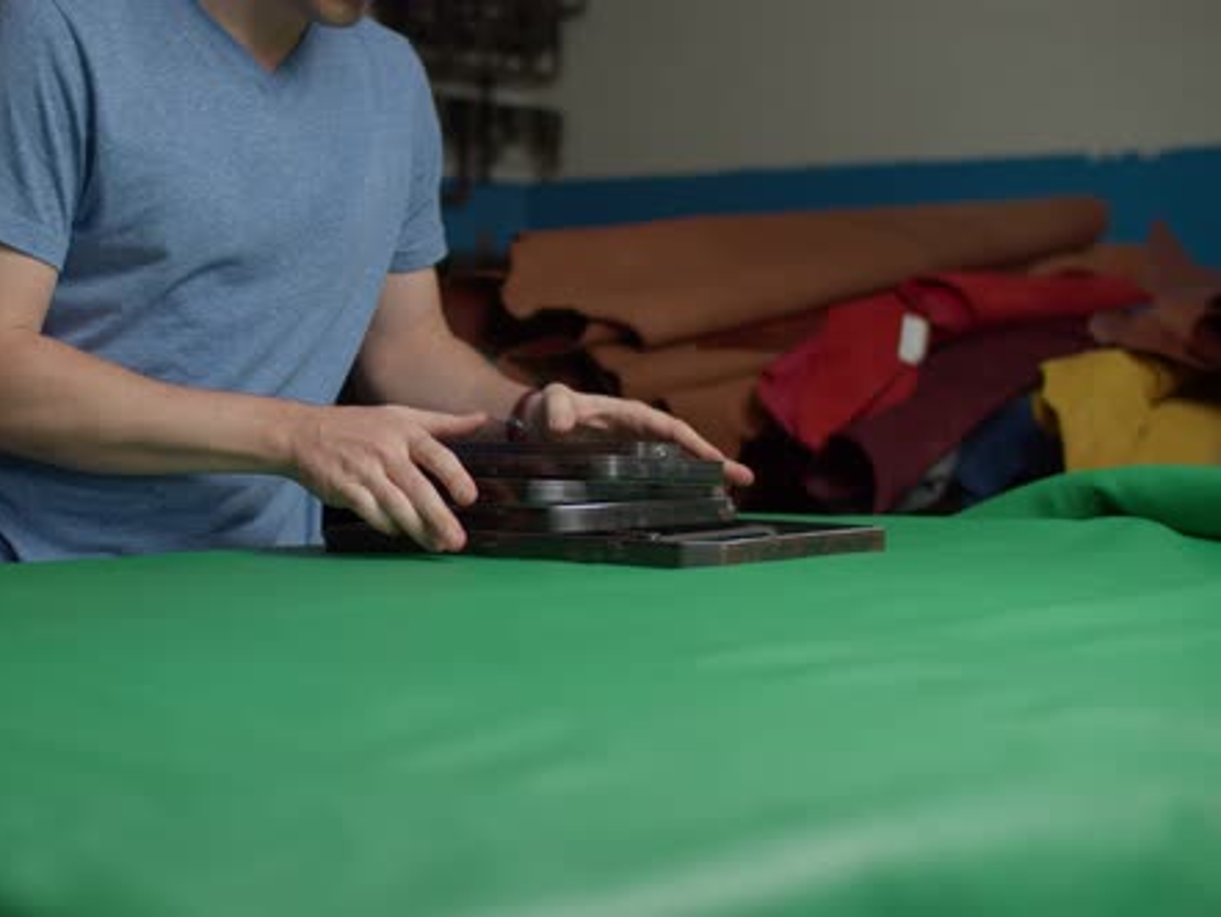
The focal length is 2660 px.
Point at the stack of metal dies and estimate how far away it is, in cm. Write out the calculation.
Location: (614, 509)
Opposite edges: (332, 515), (879, 531)
Apparent span = √((879 - 332)² + (531 - 515)²) = 547 px
Physical span ≈ 39.0 cm
Distance from the camera = focal length × physical span / apparent span = 2660 × 39.0 / 547 = 189.7 cm
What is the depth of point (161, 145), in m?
2.07
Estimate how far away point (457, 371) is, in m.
2.38
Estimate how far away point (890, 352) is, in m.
2.81
